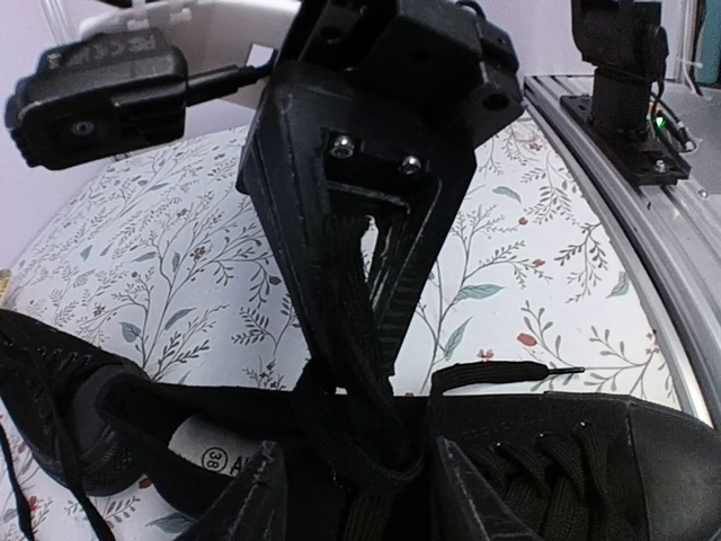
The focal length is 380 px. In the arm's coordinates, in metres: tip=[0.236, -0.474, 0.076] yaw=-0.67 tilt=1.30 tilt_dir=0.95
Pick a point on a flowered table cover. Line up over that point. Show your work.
Flowered table cover: pixel (153, 267)
Spot straight below the gripper: (358, 459)
Offset right in the image ~ -0.199 m
Offset up in the image ~ 0.196 m
Image right, in the arm's axes = (cos(yaw), sin(yaw)) = (cos(-0.67), sin(-0.67)) = (0.784, -0.621)
Image up, in the arm's axes = (-sin(yaw), cos(yaw)) = (0.621, 0.784)
Move = offset right * image right + offset up * image up = -0.199 * (0.784, -0.621) + 0.196 * (0.621, 0.784) = (-0.034, 0.277) m
Goal = tip + move = (0.236, -0.474) + (-0.034, 0.277) = (0.202, -0.197) m
Distance to move = sqrt((-0.034)**2 + 0.277**2) = 0.279 m
Lined up before the move (within 0.02 m)? 0.279 >= 0.02, so no
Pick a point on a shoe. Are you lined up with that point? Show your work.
Shoe: pixel (53, 372)
Spot straight below the gripper: (358, 459)
Offset right in the image ~ -0.188 m
Offset up in the image ~ 0.050 m
Image right, in the arm's axes = (cos(yaw), sin(yaw)) = (cos(-0.67), sin(-0.67)) = (0.784, -0.621)
Image up, in the arm's axes = (-sin(yaw), cos(yaw)) = (0.621, 0.784)
Move = offset right * image right + offset up * image up = -0.188 * (0.784, -0.621) + 0.050 * (0.621, 0.784) = (-0.116, 0.156) m
Goal = tip + move = (0.236, -0.474) + (-0.116, 0.156) = (0.120, -0.318) m
Distance to move = sqrt((-0.116)**2 + 0.156**2) = 0.194 m
Lined up (within 0.02 m)? 0.194 >= 0.02, so no
